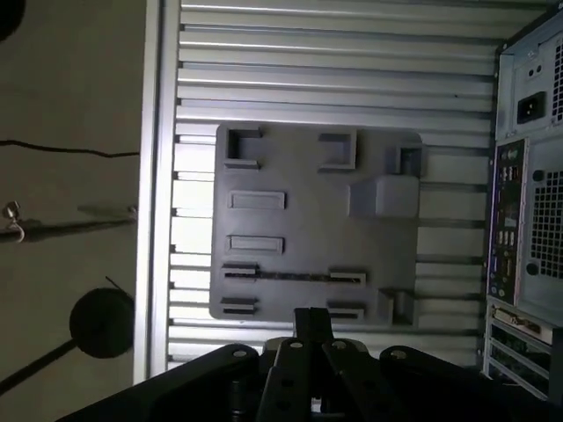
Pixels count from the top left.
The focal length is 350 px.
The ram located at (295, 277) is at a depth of 36.4 centimetres.
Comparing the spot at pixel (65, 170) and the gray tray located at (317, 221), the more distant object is the spot at pixel (65, 170).
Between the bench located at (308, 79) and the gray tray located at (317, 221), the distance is 15.1 centimetres.
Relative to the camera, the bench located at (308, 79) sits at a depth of 37.0 centimetres.
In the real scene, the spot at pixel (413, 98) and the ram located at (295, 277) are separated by 22.8 centimetres, point to point.
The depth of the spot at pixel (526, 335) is 30.3 centimetres.
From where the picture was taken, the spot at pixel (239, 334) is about 37.5 centimetres away.
